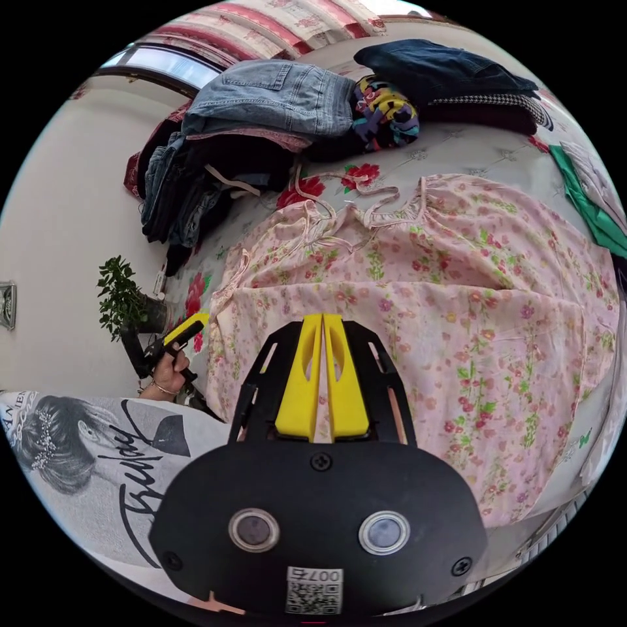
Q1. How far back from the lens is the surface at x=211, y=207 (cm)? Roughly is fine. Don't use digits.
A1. sixty-one centimetres

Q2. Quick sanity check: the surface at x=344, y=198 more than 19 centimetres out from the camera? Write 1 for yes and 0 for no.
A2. 1

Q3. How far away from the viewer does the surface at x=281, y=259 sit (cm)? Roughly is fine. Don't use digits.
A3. forty-two centimetres

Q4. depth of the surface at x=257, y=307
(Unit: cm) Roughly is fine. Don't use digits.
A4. forty-three centimetres

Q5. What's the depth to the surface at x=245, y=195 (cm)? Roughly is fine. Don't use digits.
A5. sixty-three centimetres

